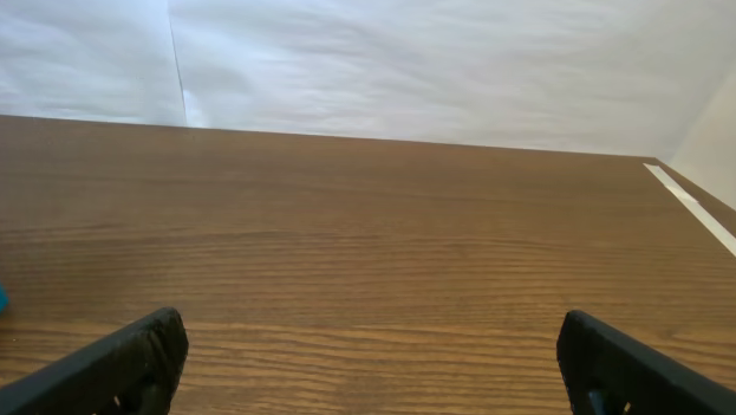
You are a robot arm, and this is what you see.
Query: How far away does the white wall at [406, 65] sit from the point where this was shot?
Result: About 57.2 centimeters.
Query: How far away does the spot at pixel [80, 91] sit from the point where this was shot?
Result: About 57.6 centimeters.
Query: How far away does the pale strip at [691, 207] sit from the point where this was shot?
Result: About 53.8 centimeters.
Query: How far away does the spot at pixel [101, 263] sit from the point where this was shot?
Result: About 34.8 centimeters.
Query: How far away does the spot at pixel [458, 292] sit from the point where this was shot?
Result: About 35.6 centimeters.
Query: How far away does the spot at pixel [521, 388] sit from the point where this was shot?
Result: About 27.8 centimeters.
